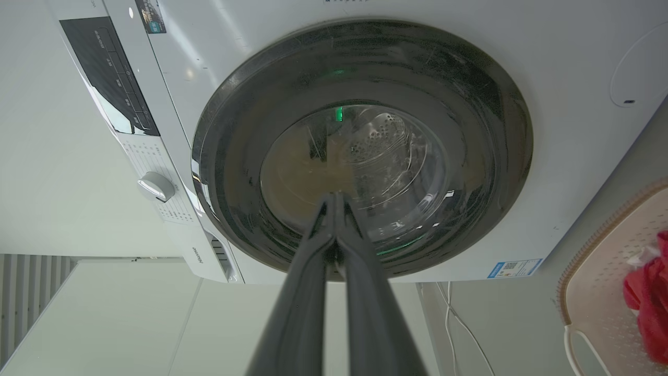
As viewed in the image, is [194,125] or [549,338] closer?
[194,125]

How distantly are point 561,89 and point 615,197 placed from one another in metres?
0.281

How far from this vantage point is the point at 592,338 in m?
0.386

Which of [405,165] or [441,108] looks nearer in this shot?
[441,108]

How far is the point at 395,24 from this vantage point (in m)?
0.259

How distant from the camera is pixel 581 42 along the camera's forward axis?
0.313 metres

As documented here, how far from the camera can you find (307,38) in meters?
0.262

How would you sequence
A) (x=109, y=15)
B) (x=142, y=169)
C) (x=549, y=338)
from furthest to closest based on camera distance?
(x=549, y=338) > (x=142, y=169) > (x=109, y=15)

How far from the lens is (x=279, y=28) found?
296mm

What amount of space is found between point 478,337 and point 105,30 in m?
1.331

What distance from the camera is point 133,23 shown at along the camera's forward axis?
0.980 ft

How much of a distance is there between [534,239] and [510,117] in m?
0.370

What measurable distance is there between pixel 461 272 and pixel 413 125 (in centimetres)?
42.7

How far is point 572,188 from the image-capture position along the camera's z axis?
0.466 m

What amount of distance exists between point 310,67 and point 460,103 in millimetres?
189

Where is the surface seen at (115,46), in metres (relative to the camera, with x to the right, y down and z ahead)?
(-0.271, -0.174, 0.316)

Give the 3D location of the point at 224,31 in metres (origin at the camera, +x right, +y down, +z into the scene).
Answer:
(-0.124, -0.179, 0.299)

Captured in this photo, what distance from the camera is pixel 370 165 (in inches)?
18.23

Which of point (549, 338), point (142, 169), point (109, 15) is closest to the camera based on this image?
point (109, 15)

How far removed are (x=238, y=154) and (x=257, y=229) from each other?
165mm

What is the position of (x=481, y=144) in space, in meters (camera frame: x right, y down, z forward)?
(0.211, -0.057, 0.358)

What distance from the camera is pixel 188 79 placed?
0.333m

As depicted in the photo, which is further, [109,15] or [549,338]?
[549,338]
